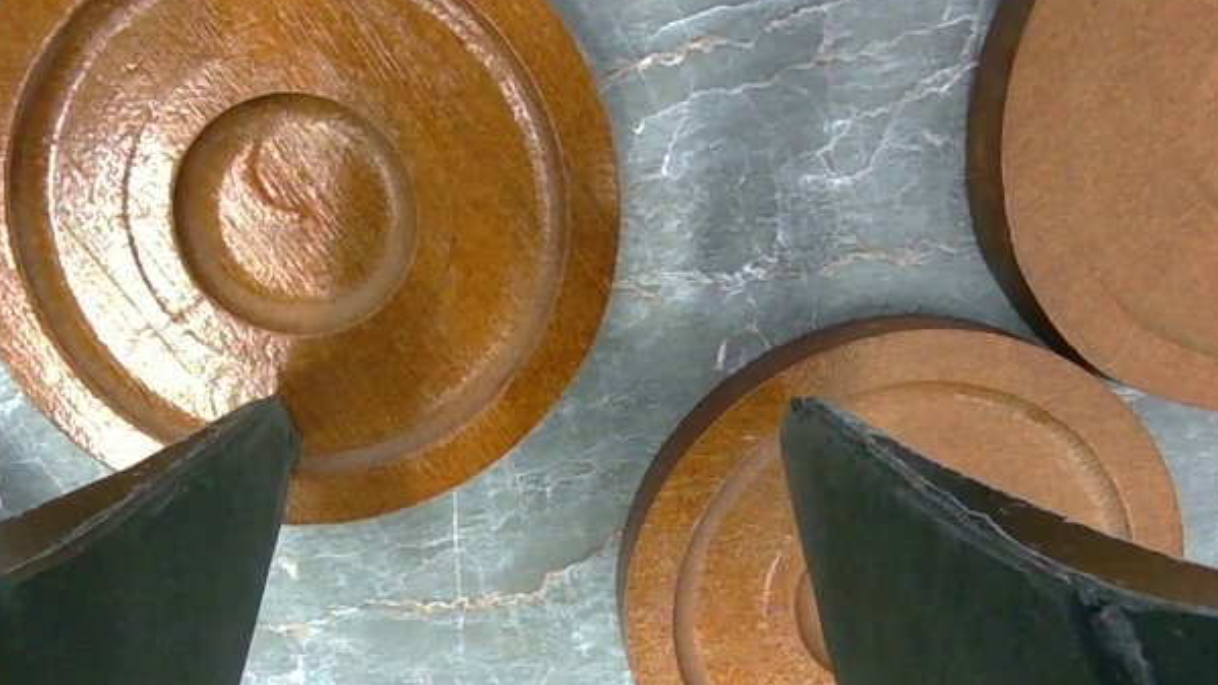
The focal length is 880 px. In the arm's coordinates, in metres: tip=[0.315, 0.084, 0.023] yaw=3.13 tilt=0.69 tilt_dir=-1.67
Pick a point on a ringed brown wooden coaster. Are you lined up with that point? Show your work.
Ringed brown wooden coaster: pixel (1190, 161)
Spot straight below the gripper: (531, 402)
Error right in the picture ≈ 0.118 m
Error up in the picture ≈ 0.042 m
Picture right, in the arm's axes = (cos(yaw), sin(yaw)) = (cos(3.13), sin(3.13)) = (-1.000, 0.012)
Picture up, in the arm's axes = (-sin(yaw), cos(yaw)) = (-0.012, -1.000)
Move = error right × picture right + error up × picture up = 0.118 × (-1.000, 0.012) + 0.042 × (-0.012, -1.000) = (-0.119, -0.041) m
New position = tip + move = (0.315, 0.084) + (-0.119, -0.041) = (0.196, 0.043) m
Length of the move = √((-0.119)² + (-0.041)²) = 0.126 m
Lined up (within 0.02 m)? 0.126 ≥ 0.02, so no
